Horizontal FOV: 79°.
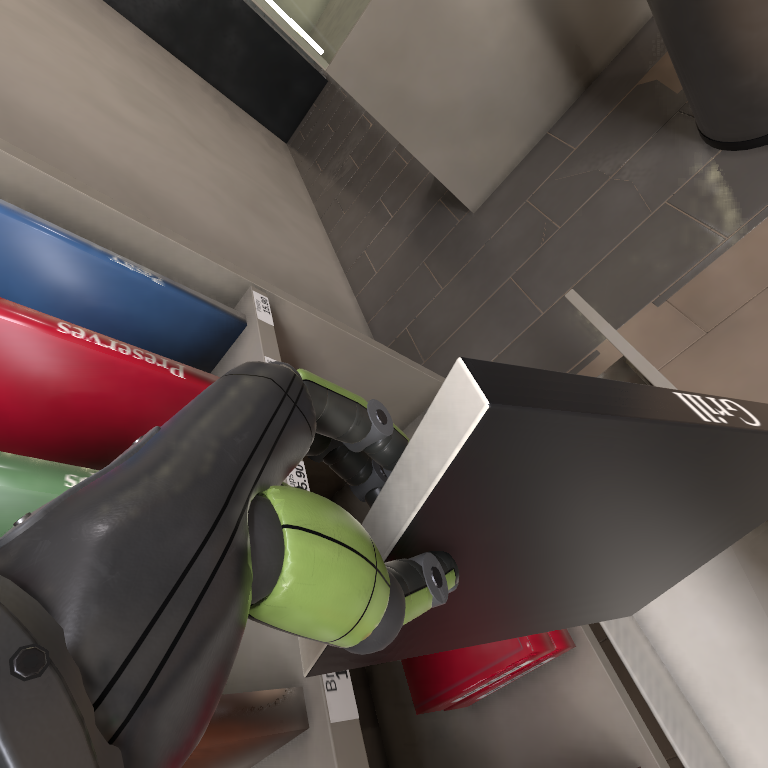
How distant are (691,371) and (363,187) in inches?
73.85

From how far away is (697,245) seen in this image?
3.599ft

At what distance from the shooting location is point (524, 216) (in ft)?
5.006

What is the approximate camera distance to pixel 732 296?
39.72 inches

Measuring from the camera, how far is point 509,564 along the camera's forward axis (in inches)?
8.11

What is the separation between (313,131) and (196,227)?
2.123 meters

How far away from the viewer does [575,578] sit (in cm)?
24.5

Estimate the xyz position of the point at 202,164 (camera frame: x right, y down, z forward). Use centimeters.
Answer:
(-76.1, -92.1, 194.3)

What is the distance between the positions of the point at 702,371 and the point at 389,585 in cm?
112.1

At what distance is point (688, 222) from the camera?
3.709 feet

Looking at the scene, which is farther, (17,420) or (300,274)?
(300,274)

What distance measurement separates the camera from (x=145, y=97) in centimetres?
204.0

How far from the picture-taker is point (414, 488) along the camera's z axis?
0.155 meters

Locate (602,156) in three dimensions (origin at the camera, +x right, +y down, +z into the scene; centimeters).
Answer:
(65.1, -67.8, 138.1)

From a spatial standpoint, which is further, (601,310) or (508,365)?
(601,310)

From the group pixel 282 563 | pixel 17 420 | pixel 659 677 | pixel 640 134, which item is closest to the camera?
pixel 282 563

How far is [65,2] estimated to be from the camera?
7.226 ft

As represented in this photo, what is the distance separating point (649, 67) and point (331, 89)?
246.2 cm

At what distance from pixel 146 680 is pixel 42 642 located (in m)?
0.014

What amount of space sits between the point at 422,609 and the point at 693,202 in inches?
53.12

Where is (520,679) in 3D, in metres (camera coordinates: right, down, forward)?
(0.171, 0.370, 0.580)

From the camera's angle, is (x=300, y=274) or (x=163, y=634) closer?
(x=163, y=634)

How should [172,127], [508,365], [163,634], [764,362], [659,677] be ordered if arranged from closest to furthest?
[163,634] < [508,365] < [659,677] < [764,362] < [172,127]
